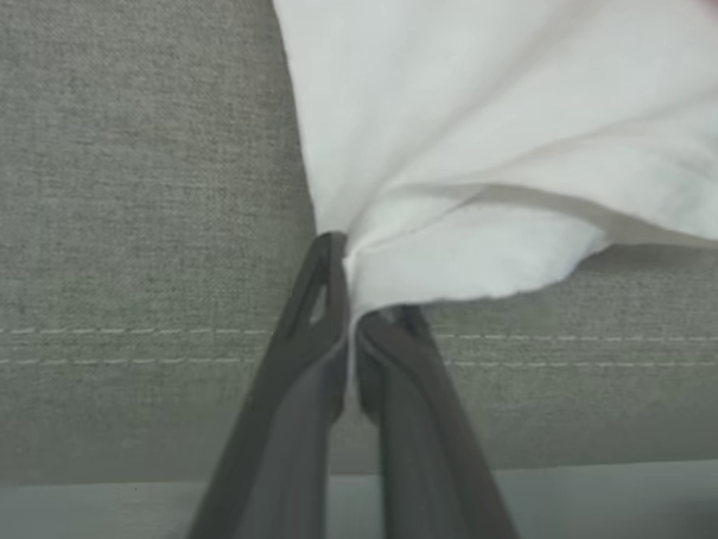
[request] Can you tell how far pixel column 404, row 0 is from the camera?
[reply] ~5.5 in
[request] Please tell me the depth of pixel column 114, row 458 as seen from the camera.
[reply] ~6.0 in
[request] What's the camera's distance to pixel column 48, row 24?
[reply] ~5.2 in
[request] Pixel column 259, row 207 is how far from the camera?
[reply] ~5.5 in
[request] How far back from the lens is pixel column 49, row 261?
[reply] ~5.1 in
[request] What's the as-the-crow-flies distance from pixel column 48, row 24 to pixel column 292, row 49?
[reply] ~2.4 in
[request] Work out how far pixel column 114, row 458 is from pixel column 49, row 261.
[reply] ~2.2 in
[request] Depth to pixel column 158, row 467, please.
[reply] ~6.2 in
